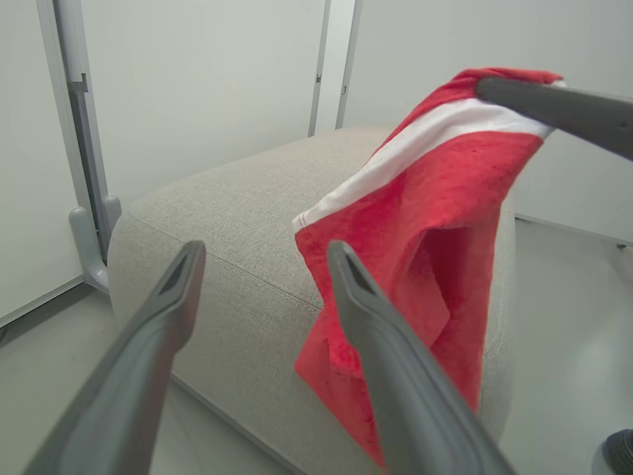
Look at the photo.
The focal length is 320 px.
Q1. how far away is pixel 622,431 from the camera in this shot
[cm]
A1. 59.2 cm

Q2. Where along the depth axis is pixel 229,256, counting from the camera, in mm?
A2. 370 mm

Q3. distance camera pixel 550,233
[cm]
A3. 134.0 cm

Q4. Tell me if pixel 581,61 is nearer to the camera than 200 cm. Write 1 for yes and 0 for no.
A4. 1

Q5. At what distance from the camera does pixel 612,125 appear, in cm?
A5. 14.6 cm

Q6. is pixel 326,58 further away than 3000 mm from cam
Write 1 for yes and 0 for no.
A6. 0

